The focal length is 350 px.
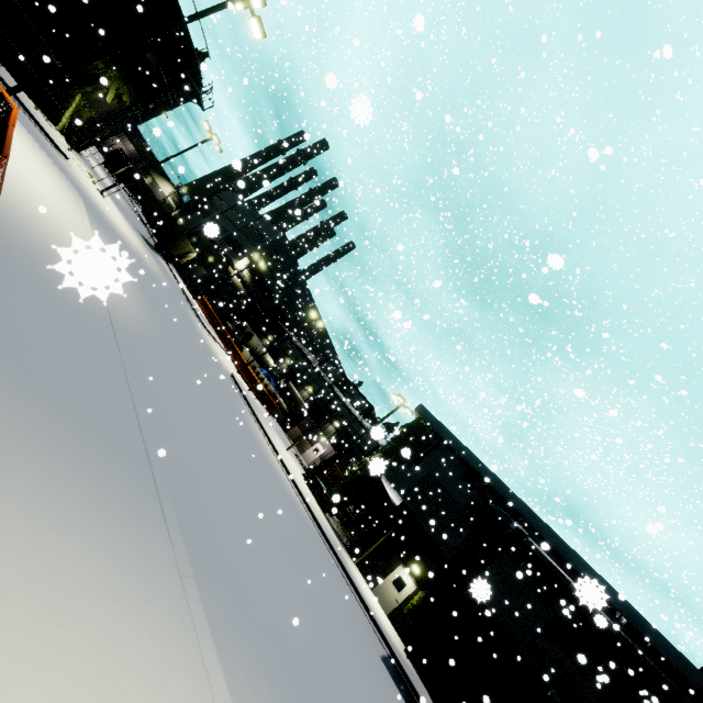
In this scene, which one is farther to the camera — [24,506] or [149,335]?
[149,335]

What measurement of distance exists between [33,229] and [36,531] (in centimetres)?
854

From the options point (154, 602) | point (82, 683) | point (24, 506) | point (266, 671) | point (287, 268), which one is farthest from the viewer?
point (287, 268)

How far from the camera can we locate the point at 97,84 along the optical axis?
83.7 ft

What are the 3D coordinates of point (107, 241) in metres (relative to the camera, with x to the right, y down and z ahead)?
(-12.48, -5.64, 17.95)

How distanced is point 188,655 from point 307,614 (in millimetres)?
6571

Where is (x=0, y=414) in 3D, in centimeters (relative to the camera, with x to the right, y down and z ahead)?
(-395, 71, 396)

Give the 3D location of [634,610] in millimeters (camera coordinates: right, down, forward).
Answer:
(14245, 13028, 17703)

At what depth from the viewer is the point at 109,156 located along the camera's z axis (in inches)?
1954

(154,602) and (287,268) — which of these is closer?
(154,602)

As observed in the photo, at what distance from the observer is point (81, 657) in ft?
10.0

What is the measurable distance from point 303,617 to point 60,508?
25.7 ft

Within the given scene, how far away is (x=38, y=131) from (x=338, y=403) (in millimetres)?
32922

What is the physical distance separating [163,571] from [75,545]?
1.45 m

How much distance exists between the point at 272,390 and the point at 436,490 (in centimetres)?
2093

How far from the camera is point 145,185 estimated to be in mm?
51000

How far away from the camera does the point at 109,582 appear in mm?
3846

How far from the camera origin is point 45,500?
12.4 ft

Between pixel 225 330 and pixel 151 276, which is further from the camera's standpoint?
pixel 225 330

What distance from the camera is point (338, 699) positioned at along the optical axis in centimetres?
804

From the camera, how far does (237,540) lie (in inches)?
338

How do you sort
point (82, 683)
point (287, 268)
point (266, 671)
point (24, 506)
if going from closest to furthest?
point (82, 683)
point (24, 506)
point (266, 671)
point (287, 268)

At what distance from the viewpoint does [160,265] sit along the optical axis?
3588 centimetres
